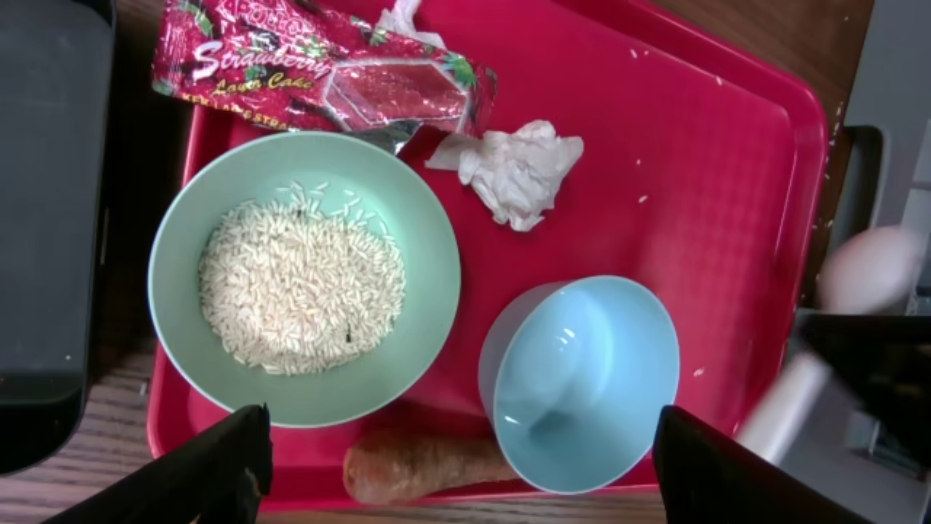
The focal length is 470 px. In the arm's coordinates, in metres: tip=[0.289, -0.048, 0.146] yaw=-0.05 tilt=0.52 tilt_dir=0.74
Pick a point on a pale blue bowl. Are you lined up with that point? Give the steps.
Pale blue bowl: pixel (579, 351)
Spot straight below the gripper: (354, 307)
Error right in the picture ≈ 0.141 m
Error up in the picture ≈ -0.039 m
Picture right, in the arm's axes = (cos(yaw), sin(yaw)) = (cos(-0.05), sin(-0.05)) = (0.999, -0.050)
Picture up, in the arm's axes = (-sin(yaw), cos(yaw)) = (0.050, 0.999)
Move = error right × picture right + error up × picture up = 0.141 × (0.999, -0.050) + (-0.039) × (0.050, 0.999) = (0.139, -0.046) m
Goal = tip + move = (0.289, -0.048) + (0.139, -0.046) = (0.428, -0.094) m
Distance to move = √(0.139² + (-0.046)²) = 0.146 m
Lined up (within 0.02 m)? 0.146 ≥ 0.02, so no
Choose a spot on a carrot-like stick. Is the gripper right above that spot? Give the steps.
Carrot-like stick: pixel (402, 466)
Spot straight below the gripper: (354, 307)
Error right in the picture ≈ 0.019 m
Error up in the picture ≈ -0.074 m
Picture right, in the arm's axes = (cos(yaw), sin(yaw)) = (cos(-0.05), sin(-0.05)) = (0.999, -0.050)
Picture up, in the arm's axes = (-sin(yaw), cos(yaw)) = (0.050, 0.999)
Move = error right × picture right + error up × picture up = 0.019 × (0.999, -0.050) + (-0.074) × (0.050, 0.999) = (0.015, -0.075) m
Goal = tip + move = (0.289, -0.048) + (0.015, -0.075) = (0.304, -0.123) m
Distance to move = √(0.015² + (-0.075)²) = 0.076 m
Lined up (within 0.02 m)? 0.076 ≥ 0.02, so no
